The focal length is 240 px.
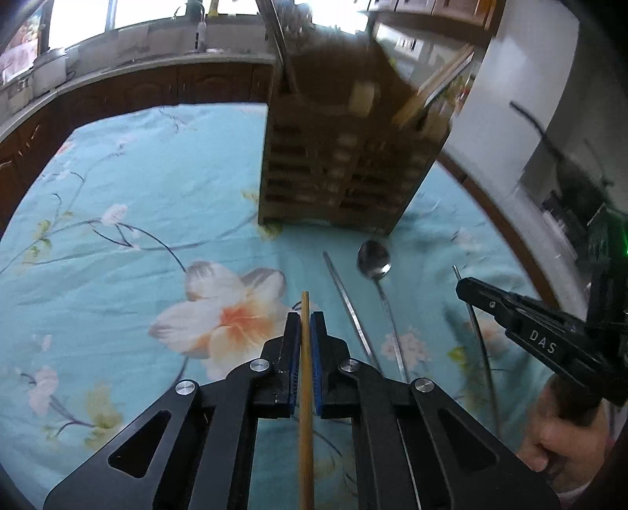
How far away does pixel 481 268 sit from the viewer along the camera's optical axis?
0.25 metres

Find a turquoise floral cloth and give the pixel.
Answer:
(117,235)

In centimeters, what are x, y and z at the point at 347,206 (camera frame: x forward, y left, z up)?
(21.1, -4.0, 4.6)

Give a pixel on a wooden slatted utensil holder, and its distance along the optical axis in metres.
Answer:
[345,157], 0.170 metres

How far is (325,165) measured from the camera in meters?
0.17

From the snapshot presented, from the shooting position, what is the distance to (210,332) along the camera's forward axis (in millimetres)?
144

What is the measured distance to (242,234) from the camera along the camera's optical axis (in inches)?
7.95

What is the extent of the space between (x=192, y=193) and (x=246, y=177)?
0.207ft

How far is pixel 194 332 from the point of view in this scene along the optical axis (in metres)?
0.14

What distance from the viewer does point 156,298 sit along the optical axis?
0.15 meters

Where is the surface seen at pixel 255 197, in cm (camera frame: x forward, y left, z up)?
(23.5, 4.7, 6.0)

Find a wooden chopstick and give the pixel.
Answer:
(304, 388)

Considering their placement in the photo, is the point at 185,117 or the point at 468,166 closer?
the point at 185,117

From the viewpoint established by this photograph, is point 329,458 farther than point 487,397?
No

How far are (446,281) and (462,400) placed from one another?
0.406ft

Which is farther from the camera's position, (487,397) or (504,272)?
(504,272)

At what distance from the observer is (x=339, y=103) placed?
18.2 cm

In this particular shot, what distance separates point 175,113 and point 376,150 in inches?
15.14

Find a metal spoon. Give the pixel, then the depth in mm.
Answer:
(374,263), 200 mm

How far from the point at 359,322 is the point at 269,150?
0.464ft

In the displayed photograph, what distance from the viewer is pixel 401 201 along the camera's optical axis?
8.36 inches
